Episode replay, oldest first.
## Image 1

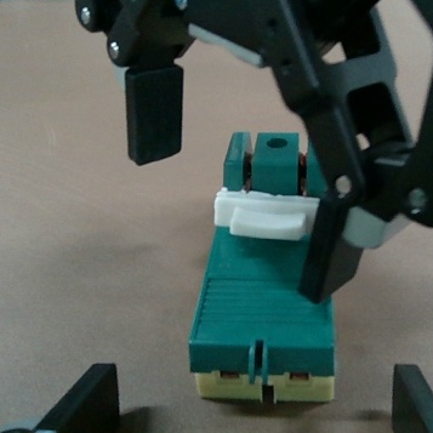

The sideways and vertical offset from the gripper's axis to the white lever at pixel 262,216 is 0.3 centimeters to the right and 6.3 centimeters up.
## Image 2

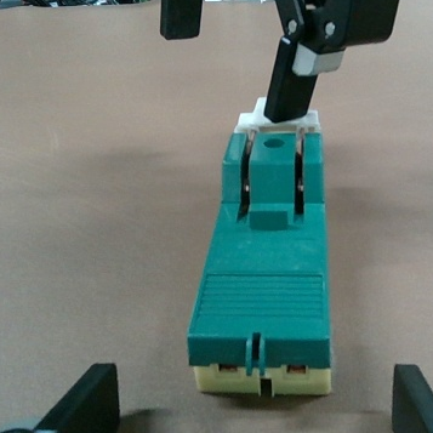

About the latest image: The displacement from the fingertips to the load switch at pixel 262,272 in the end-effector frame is 0.3 centimeters to the right, 4.3 centimeters up and 0.1 centimeters back.
